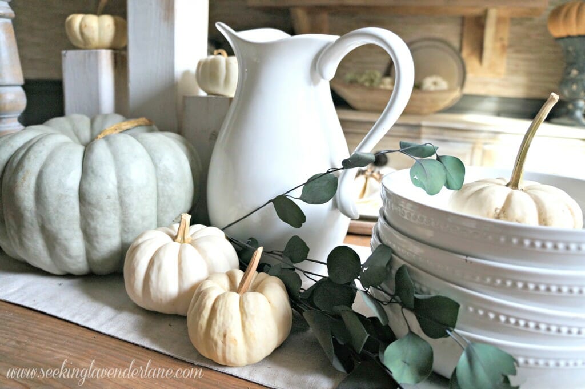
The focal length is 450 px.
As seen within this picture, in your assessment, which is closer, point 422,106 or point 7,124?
point 7,124

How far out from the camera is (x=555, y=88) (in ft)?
7.13

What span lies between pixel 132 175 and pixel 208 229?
130 mm

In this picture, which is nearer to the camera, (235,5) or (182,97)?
(182,97)

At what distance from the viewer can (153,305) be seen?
51 cm

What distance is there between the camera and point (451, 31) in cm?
223

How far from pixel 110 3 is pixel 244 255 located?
7.87 feet

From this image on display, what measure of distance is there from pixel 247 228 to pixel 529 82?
6.86 feet

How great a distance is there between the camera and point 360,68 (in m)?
2.38

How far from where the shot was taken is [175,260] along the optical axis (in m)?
0.51

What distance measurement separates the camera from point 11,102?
798 mm

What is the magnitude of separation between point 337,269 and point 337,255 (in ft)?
0.05

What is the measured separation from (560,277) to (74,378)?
42cm

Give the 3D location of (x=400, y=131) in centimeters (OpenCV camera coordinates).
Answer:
(49, -28, 204)

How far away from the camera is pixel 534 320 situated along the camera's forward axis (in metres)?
0.35

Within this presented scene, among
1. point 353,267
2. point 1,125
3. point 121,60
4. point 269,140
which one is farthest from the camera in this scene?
point 121,60

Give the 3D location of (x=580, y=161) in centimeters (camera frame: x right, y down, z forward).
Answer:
(113, -13, 178)

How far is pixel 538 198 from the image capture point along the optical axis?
43cm

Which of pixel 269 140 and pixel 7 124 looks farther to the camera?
pixel 7 124

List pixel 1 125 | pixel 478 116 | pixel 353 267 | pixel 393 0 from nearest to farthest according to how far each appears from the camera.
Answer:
pixel 353 267, pixel 1 125, pixel 393 0, pixel 478 116

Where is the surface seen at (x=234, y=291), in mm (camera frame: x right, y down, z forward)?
(-61, 102, 473)

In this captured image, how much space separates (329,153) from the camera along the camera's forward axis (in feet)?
1.93

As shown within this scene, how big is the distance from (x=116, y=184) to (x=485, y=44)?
206cm
